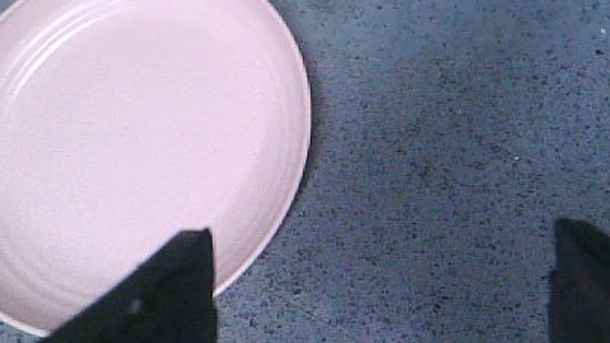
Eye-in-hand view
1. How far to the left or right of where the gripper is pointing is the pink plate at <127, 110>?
It's 5.0 in left.
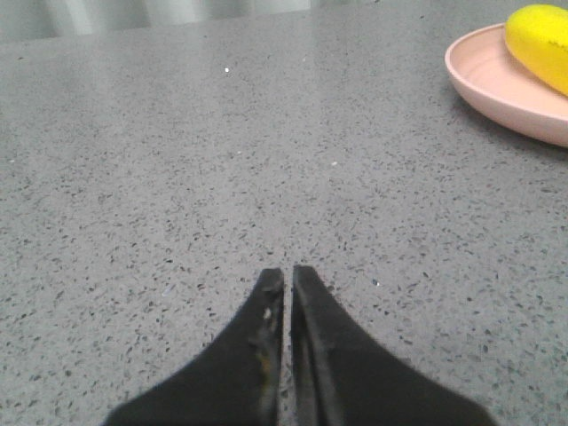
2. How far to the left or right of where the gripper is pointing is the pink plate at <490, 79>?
It's 5.8 in right.
